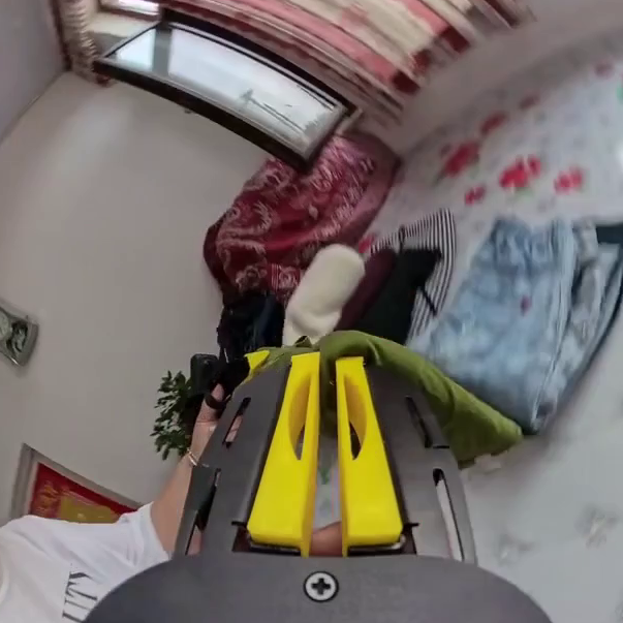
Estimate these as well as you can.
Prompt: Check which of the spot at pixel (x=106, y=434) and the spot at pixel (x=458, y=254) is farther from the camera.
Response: the spot at pixel (x=106, y=434)

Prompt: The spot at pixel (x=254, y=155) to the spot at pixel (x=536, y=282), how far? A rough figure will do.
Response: 6 ft

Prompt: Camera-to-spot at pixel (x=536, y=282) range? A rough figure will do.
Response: 1 ft

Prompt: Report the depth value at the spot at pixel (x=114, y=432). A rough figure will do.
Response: 4 ft

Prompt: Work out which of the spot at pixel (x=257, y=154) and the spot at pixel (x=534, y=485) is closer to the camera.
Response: the spot at pixel (x=534, y=485)

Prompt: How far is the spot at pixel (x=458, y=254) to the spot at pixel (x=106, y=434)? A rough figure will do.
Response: 6 ft

